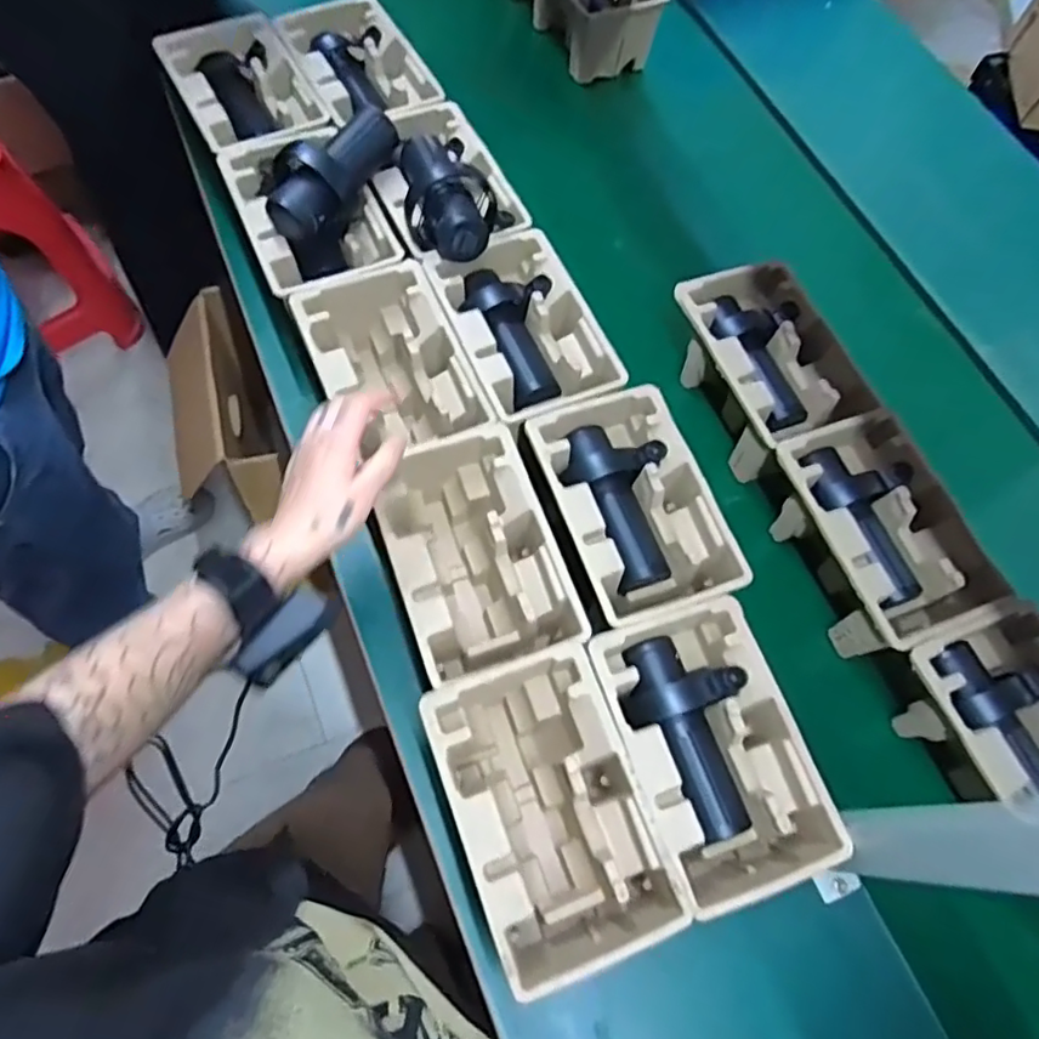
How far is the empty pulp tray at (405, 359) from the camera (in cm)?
74.1
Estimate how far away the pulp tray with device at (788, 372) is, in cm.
78.8
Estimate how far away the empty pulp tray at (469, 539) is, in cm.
66.6
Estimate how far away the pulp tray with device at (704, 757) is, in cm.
61.3
